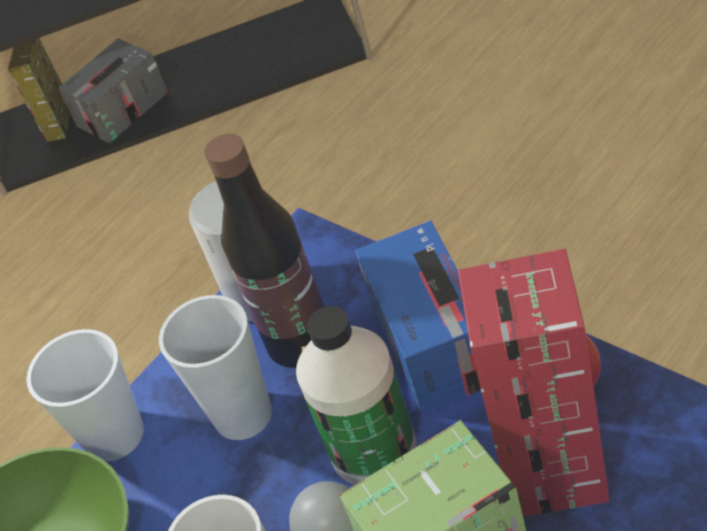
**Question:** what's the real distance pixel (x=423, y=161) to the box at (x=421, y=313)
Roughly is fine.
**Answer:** 1115 millimeters.

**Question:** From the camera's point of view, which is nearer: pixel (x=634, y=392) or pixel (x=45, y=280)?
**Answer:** Pixel (x=634, y=392).

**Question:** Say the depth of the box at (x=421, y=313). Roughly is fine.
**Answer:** 1045 millimeters.

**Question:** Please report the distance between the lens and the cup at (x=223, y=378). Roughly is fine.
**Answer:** 1024 millimeters.

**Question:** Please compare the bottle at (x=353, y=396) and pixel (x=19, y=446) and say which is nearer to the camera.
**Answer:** The bottle at (x=353, y=396).

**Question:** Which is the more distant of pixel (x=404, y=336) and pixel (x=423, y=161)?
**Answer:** Pixel (x=423, y=161).

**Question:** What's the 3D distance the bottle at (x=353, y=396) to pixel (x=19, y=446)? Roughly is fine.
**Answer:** 1099 millimeters.

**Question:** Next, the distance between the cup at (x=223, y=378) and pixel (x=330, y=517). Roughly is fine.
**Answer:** 139 millimeters.

